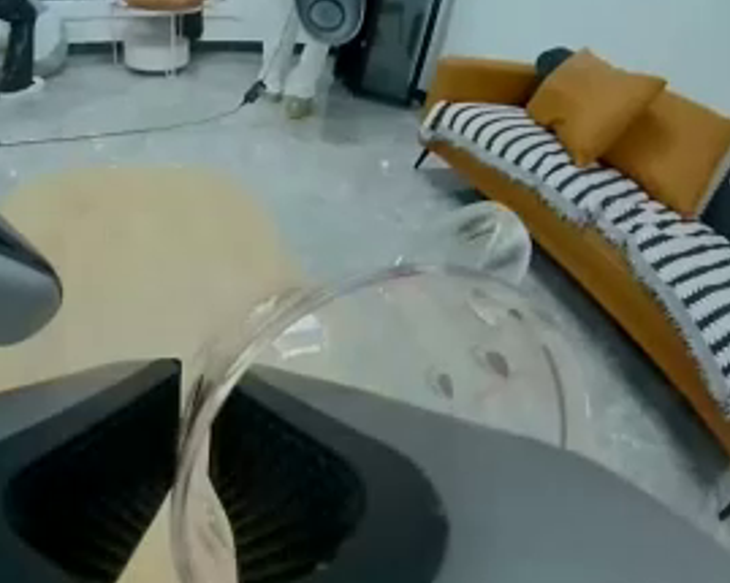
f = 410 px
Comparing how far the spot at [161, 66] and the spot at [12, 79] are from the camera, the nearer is the spot at [12, 79].
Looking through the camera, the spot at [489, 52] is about 1.95 metres away.
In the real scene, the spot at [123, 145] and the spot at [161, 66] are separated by 0.90 metres, point to point.
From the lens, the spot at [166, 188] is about 0.60 metres away.
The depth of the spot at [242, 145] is 1.62 metres.
